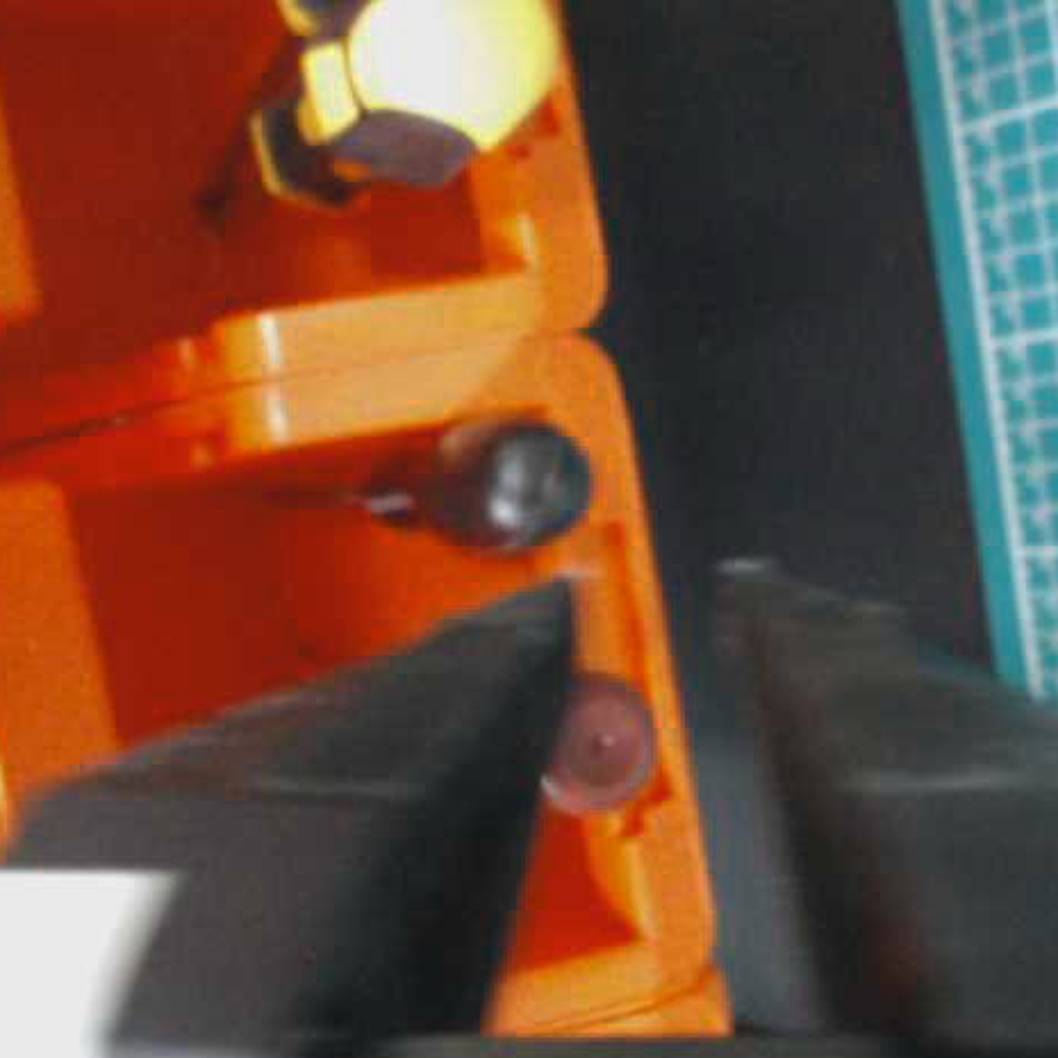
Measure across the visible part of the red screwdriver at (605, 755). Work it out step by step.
Actual span ≈ 1.8 cm
Endpoints: (586, 812), (629, 688)
Span in pixels = √((629 − 586)² + (812 − 688)²) = 131 px
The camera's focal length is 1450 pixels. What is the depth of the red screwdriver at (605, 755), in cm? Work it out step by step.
Distance from the camera = focal length × actual span ÷ span in pixels = 1450 × 1.8 ÷ 131 = 19.9 cm
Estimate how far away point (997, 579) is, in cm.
35.5
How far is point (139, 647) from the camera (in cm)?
34.2
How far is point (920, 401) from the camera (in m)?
0.363
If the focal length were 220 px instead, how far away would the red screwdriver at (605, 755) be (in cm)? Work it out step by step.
Distance from the camera = focal length × actual span ÷ span in pixels = 220 × 1.8 ÷ 131 = 3.0 cm
